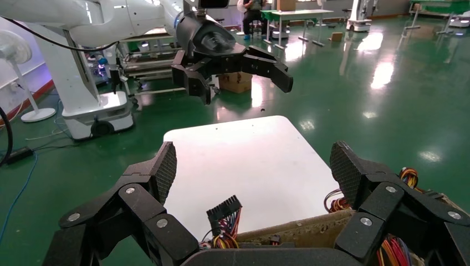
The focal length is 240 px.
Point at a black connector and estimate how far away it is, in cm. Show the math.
Position in the image: (230, 205)
Endpoints: (210, 224), (241, 206)
Apparent size = sqrt((241 - 210)^2 + (224 - 206)^2) = 36 px
Actual size ≈ 5.1 cm
Depth = focal length * actual size / apparent size = 240 * 5.1 / 36 = 34.0 cm
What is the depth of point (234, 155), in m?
0.928
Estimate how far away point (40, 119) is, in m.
2.655
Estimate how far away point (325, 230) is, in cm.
35.6
